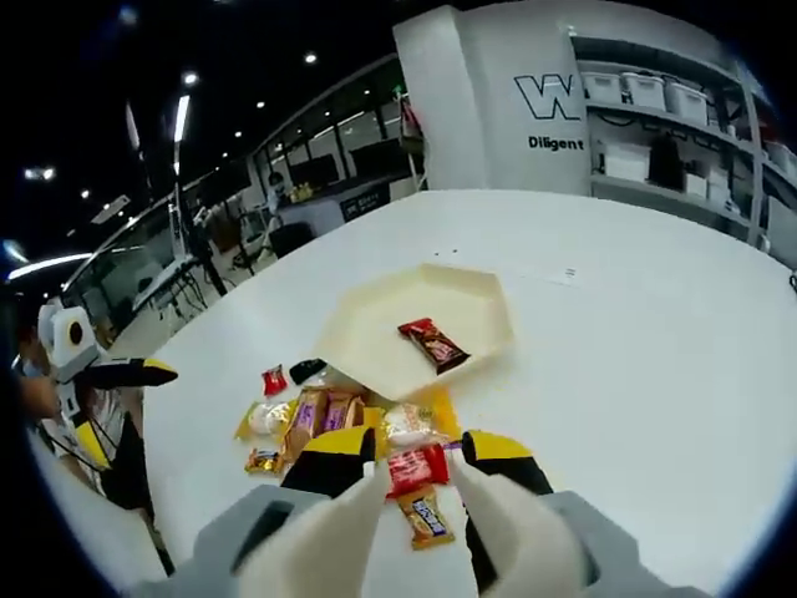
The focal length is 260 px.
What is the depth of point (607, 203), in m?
0.601
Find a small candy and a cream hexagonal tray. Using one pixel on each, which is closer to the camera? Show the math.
Small candy: pixel (419, 505), depth: about 13.8 cm
Cream hexagonal tray: pixel (361, 343), depth: about 29.4 cm
Depths: 13.8 < 29.4
Answer: small candy
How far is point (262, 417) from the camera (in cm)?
21.1
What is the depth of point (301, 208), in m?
2.285
